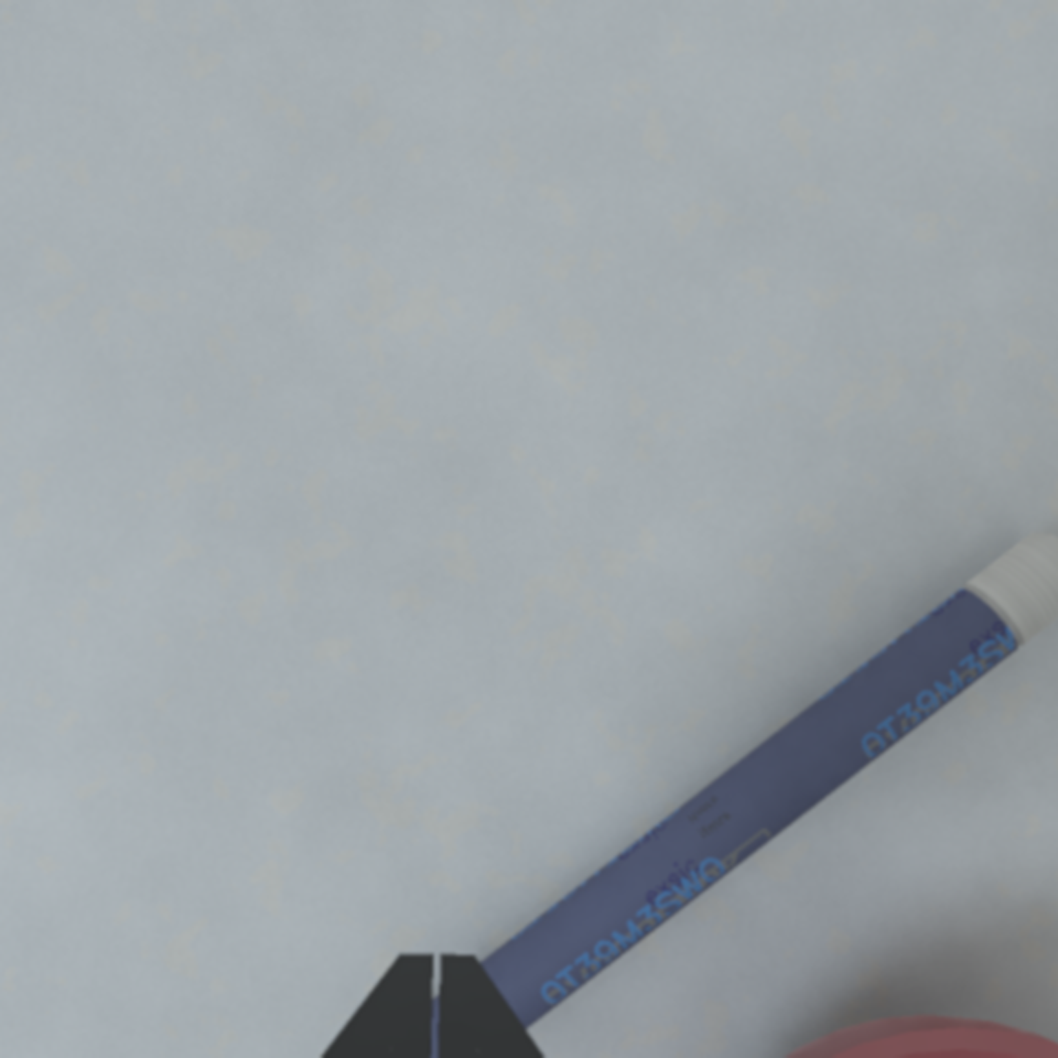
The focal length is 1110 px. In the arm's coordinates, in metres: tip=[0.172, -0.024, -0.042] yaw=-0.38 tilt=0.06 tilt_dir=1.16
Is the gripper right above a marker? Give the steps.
Marker: at (785, 776)
Going straight down, the gripper lands at: (439, 842)
Error right in the image ≈ 0.049 m
Error up in the image ≈ 0.015 m
Image right, in the arm's axes = (cos(yaw), sin(yaw)) = (cos(-0.38), sin(-0.38)) = (0.929, -0.371)
Image up, in the arm's axes = (-sin(yaw), cos(yaw)) = (0.371, 0.929)
Move = error right × image right + error up × image up = 0.049 × (0.929, -0.371) + 0.015 × (0.371, 0.929) = (0.051, -0.004) m
Goal = tip + move = (0.172, -0.024) + (0.051, -0.004) = (0.223, -0.028) m
Length of the move = √(0.051² + (-0.004)²) = 0.051 m
Lined up (within 0.02 m)? 0.051 ≥ 0.02, so no
